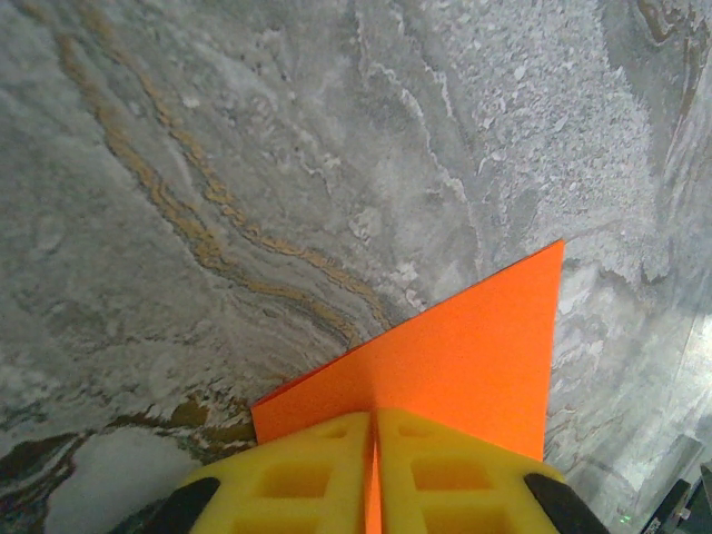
- What is the distance between the spot at pixel (x=392, y=185) and the spot at pixel (x=238, y=453), measured point to point in centimeters? No need to be exact. Reply in plain English.
- Looks like 5 cm.
- depth from camera for the spot at pixel (x=298, y=208)
Give it in centimeters. No need to be exact. Reply in plain English.
- It's about 7 cm away.
- What's the camera's distance to the spot at pixel (x=238, y=453) in centimeters? No need to be exact. Reply in plain English.
- It's roughly 7 cm from the lens.
- What depth does the camera see the spot at pixel (x=283, y=481) at in centimeters? No need to be exact. Reply in plain English.
- Roughly 7 cm.
- which is nearer, the spot at pixel (x=595, y=295) or the spot at pixel (x=338, y=448)
Reply in plain English.
- That's the spot at pixel (x=338, y=448).
- Figure out whether the spot at pixel (x=610, y=219) or the spot at pixel (x=392, y=185) is nearer the camera. Reply in plain English.
- That would be the spot at pixel (x=392, y=185).
- Determine the distance from the spot at pixel (x=283, y=481) to the spot at pixel (x=338, y=448). Give it in centimeters. No need to be exact. Reply in plain English.
- 1 cm or so.
- From the spot at pixel (x=298, y=208), how far is the spot at pixel (x=610, y=219) in centimeters? No need to be exact. Reply in plain English.
- 12 cm
